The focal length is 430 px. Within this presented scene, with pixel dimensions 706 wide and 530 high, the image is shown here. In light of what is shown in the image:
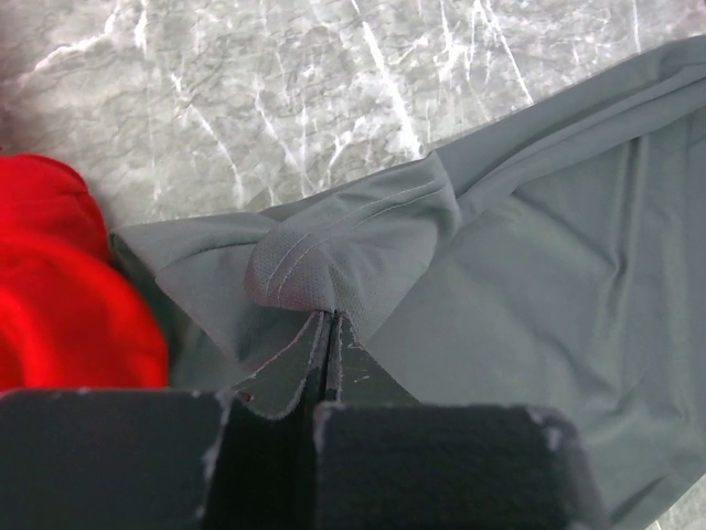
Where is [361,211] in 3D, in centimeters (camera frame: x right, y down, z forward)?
(0.5, -2.8, 21.6)

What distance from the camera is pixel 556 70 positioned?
0.344m

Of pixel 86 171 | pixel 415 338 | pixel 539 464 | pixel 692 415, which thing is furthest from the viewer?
pixel 692 415

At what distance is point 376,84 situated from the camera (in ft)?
0.953

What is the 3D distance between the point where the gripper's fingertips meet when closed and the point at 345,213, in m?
0.075

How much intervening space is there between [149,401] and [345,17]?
308 mm

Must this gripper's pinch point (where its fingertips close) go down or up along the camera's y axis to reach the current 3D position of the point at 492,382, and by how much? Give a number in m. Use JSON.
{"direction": "down", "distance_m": 0.064}

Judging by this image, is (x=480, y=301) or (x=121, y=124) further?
(x=480, y=301)

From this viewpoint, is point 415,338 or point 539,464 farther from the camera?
point 415,338

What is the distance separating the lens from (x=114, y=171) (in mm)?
236

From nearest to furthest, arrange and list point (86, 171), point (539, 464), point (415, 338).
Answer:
point (539, 464)
point (86, 171)
point (415, 338)

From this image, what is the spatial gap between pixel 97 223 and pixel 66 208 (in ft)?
0.085

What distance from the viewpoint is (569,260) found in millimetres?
337

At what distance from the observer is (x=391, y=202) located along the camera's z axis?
22.6 centimetres

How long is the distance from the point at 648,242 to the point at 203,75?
371 millimetres

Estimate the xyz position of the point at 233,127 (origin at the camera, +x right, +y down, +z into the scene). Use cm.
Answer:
(-7.1, -8.4, 25.8)

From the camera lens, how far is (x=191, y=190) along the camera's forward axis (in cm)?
24.8

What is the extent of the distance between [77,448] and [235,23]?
0.286m

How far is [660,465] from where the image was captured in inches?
14.04

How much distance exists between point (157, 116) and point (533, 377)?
0.306 meters

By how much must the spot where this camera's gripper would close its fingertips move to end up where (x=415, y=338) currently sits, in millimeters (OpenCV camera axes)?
(49, 30, 141)

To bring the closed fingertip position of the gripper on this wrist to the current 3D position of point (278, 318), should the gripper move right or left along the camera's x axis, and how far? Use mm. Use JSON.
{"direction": "left", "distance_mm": 27}

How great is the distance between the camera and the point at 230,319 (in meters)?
0.197

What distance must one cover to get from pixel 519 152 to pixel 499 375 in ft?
0.539

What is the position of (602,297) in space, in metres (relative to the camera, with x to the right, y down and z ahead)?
(0.202, 0.024, 0.345)

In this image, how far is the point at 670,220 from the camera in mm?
376

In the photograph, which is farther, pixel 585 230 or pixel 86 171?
pixel 585 230
